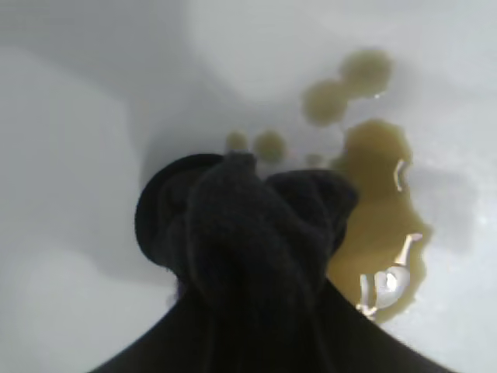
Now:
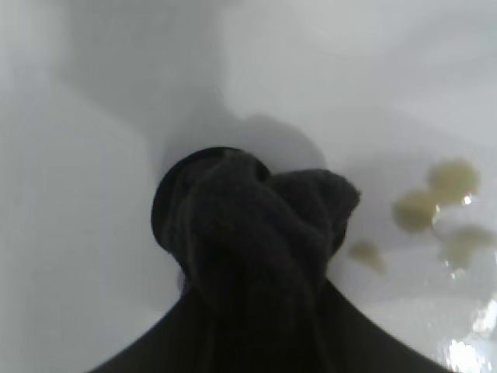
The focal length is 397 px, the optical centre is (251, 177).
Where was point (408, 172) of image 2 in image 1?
[326, 44]
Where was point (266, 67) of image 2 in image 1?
out of view
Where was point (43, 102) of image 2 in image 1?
out of view
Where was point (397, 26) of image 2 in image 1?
out of view
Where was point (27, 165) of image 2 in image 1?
out of view
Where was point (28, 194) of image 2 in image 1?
out of view
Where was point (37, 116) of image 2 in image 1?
out of view
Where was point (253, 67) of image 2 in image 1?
out of view
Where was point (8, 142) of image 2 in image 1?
out of view
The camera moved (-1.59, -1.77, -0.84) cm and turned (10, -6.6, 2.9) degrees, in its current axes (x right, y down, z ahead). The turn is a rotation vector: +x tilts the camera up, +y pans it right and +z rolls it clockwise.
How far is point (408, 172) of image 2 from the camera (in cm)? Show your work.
In image 1: (326, 44)
Lens distortion: small
With the camera's turn undone = (326, 44) rotated by (-10, 6.6, -2.9) degrees = (365, 110)
Disparity in y = 110 - 172 = -62 px
Pixels from centre = 110 - 177 = -67 px
Depth = (focal length * move down - pixels from centre * move ahead) / disparity = (397 * (-1.77) - (-67) * (-0.84)) / (-62) = (-702.69 - 56.28) / (-62) = -758.97 / (-62) = 12.2 cm
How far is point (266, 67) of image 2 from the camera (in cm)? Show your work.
In image 1: out of view, so can't triangulate
Estimated depth: about 13.3 cm
